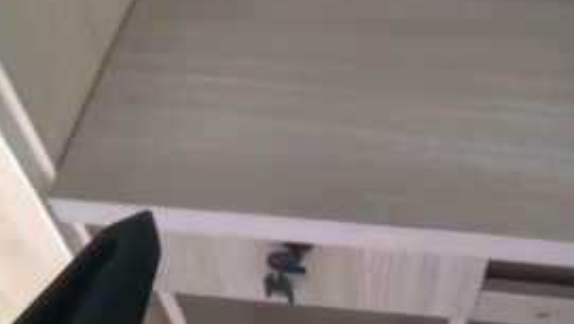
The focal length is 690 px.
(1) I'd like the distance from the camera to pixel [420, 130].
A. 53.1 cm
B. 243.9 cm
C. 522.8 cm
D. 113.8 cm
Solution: A
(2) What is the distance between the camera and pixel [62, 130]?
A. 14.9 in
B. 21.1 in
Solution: B
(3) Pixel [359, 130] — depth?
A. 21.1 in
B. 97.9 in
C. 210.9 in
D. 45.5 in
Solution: A
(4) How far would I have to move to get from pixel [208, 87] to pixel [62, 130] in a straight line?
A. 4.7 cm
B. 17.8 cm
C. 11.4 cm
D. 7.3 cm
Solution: C
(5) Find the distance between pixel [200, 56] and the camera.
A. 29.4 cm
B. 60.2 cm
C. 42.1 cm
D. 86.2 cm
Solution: B
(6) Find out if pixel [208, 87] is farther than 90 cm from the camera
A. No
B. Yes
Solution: A
